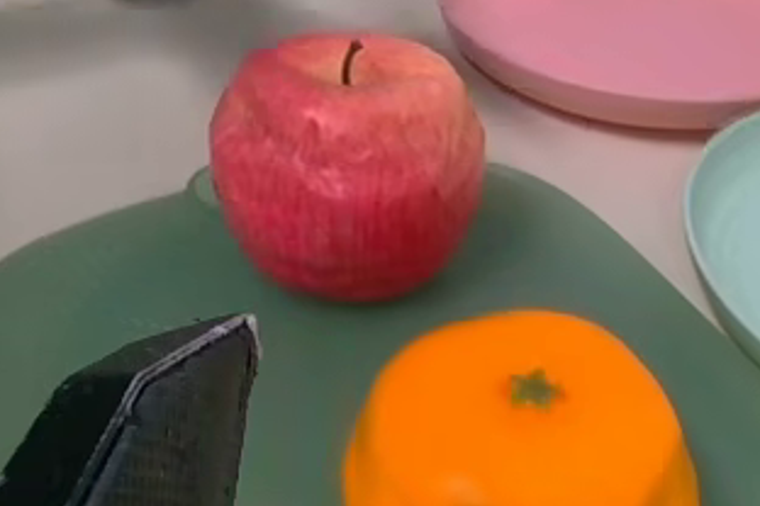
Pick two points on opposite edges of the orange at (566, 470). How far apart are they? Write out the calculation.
Actual span: about 7.3 cm
Endpoints: (347, 505), (687, 452)
Span in pixels = sqrt((687 - 347)^2 + (505 - 452)^2) = 344 px
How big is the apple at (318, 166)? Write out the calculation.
Actual span: about 7.6 cm
Endpoints: (210, 166), (483, 166)
Span in pixels = 483 - 210 = 273 px
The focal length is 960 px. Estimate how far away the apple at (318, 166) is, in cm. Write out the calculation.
Depth = focal length * actual span / span in pixels = 960 * 7.6 / 273 = 26.7 cm
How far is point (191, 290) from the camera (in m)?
0.288
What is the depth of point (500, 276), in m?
0.304
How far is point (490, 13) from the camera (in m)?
0.462
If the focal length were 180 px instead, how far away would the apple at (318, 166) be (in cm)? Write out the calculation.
Depth = focal length * actual span / span in pixels = 180 * 7.6 / 273 = 5.0 cm
